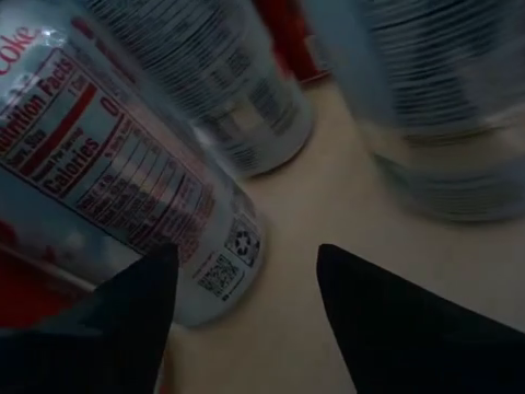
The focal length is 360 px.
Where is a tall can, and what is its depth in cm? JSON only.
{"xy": [21, 136], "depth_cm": 7.7}
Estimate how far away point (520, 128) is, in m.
0.08
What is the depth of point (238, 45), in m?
0.13
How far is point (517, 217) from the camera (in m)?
0.10
